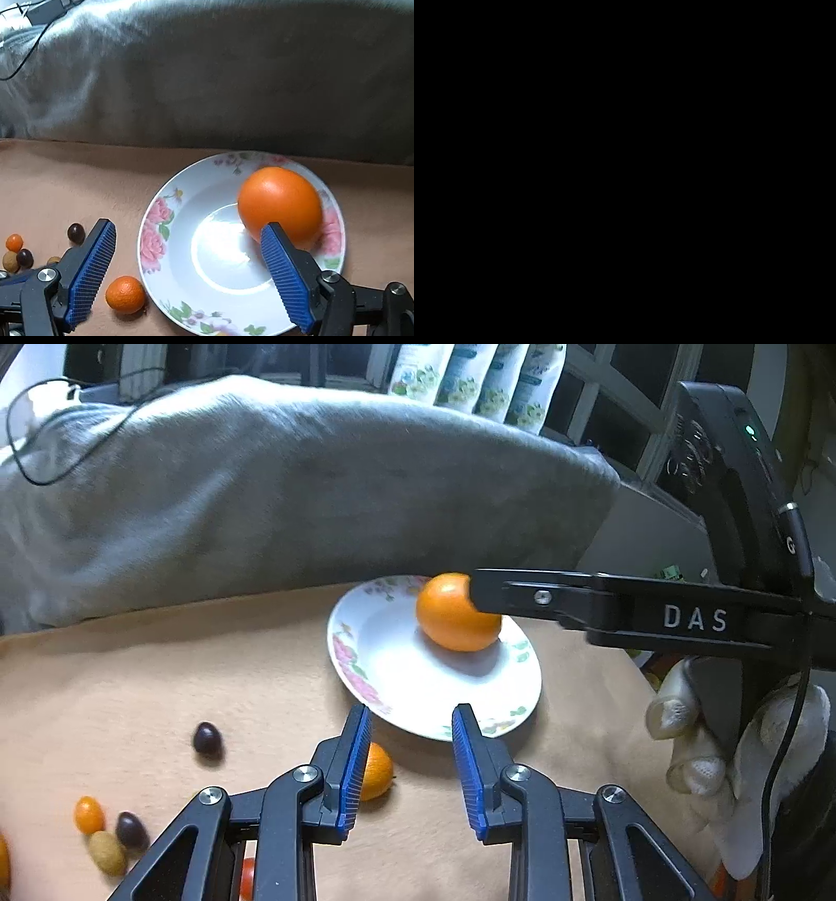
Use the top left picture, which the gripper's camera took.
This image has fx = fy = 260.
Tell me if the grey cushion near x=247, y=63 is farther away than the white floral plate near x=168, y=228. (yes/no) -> no
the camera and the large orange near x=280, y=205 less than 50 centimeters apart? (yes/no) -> yes
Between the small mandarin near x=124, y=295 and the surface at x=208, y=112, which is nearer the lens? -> the small mandarin near x=124, y=295
